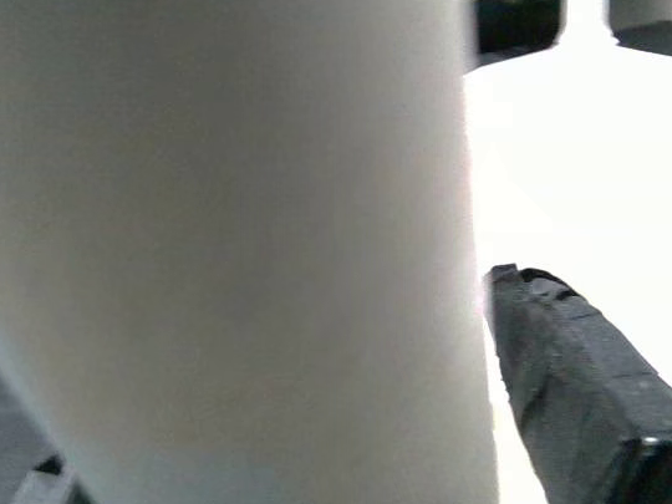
Estimate how far from the lens the leg at (214,228) is.
a: 0.013 meters b: 0.048 meters c: 0.024 meters
b
In this image, which is closer: the spot at (539,429) or the spot at (259,14)?
a: the spot at (259,14) b: the spot at (539,429)
a
Work out which of the spot at (509,372) and the spot at (326,198) is closer to the camera.
a: the spot at (326,198) b: the spot at (509,372)
a
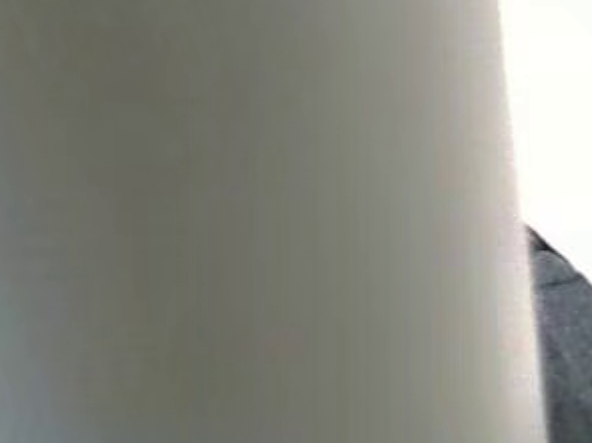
Estimate how far from the lens the leg at (135,145) is.
a: 0.030 meters b: 0.043 meters c: 0.063 meters
b
In this image, which is closer: the spot at (576,299) or the spot at (29,265)?
a: the spot at (576,299) b: the spot at (29,265)
b
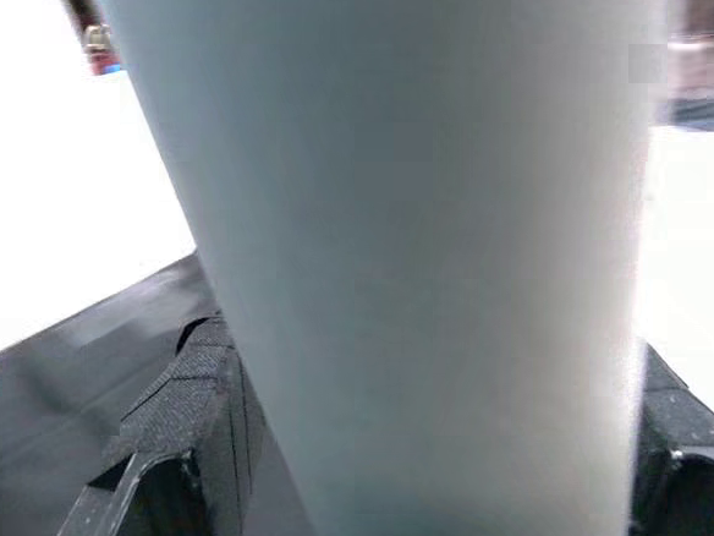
Estimate how far from the lens the leg at (427,211) is.
a: 0.042 meters b: 0.023 meters
a
In this image, which is closer: the spot at (181,382) or the spot at (224,143)?
a: the spot at (224,143) b: the spot at (181,382)
a
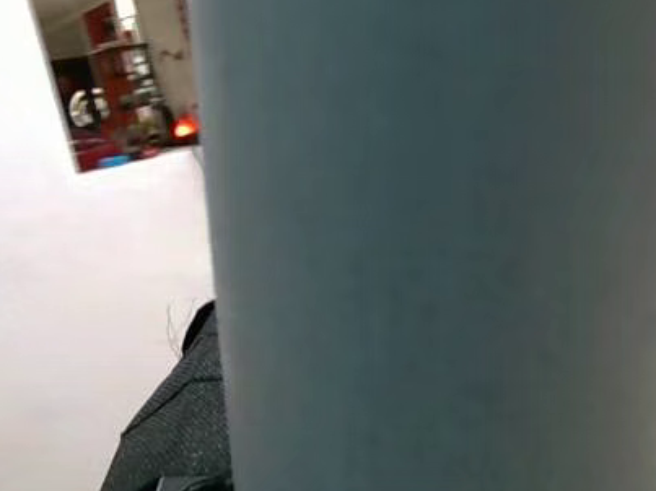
Estimate how far from the lens the leg at (477,220) is.
a: 0.026 meters b: 0.044 meters
b
In this image, which is closer: the spot at (507,122) or the spot at (170,485)?
a: the spot at (507,122) b: the spot at (170,485)
a
